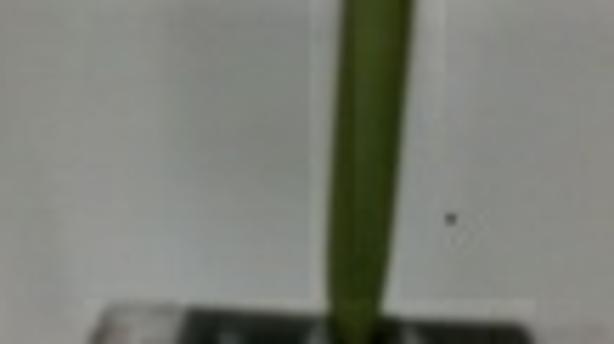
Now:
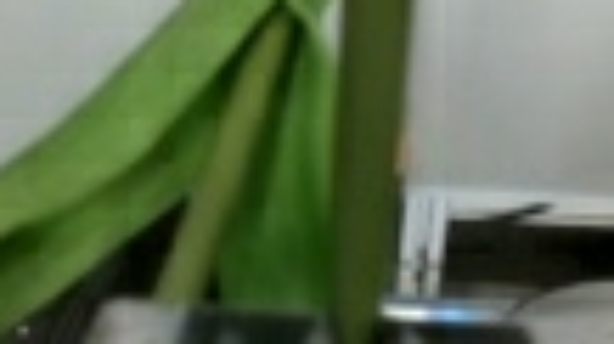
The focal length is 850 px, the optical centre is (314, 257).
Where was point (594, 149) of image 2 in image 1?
out of view
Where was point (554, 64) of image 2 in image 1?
out of view
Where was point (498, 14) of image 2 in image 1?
out of view
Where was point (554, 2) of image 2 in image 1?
out of view
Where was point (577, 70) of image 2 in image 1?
out of view
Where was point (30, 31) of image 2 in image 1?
out of view
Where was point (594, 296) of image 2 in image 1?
out of view
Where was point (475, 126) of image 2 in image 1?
out of view
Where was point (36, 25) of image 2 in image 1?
out of view
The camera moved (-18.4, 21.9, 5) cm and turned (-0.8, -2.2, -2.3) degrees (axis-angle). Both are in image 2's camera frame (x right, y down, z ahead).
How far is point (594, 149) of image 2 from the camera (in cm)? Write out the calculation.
Same point in image 1: out of view, so can't triangulate
Depth ≈ 32.1 cm
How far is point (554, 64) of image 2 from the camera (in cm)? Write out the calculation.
Same point in image 1: out of view, so can't triangulate
Depth ≈ 30.8 cm
